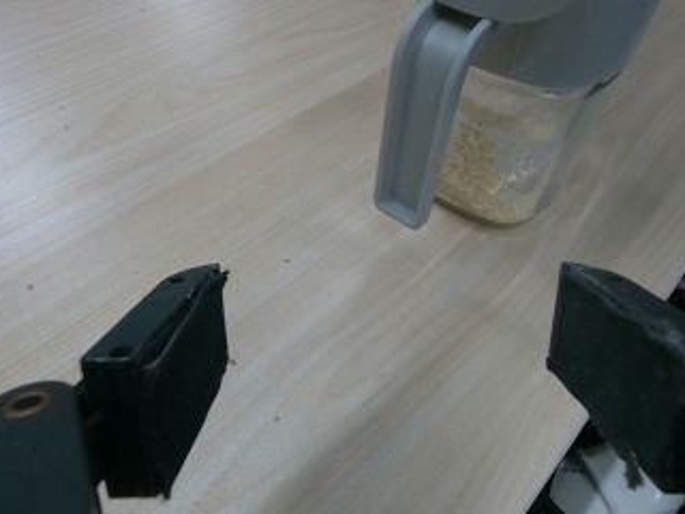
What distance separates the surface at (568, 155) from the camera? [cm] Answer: about 18.9 centimeters
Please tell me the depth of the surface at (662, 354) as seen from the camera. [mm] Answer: about 66 millimeters
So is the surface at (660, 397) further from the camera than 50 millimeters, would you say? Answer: yes
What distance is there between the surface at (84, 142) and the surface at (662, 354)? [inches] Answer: about 10.2 inches
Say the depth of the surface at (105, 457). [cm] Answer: about 6.8 centimeters
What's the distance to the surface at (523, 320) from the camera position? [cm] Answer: about 17.7 centimeters
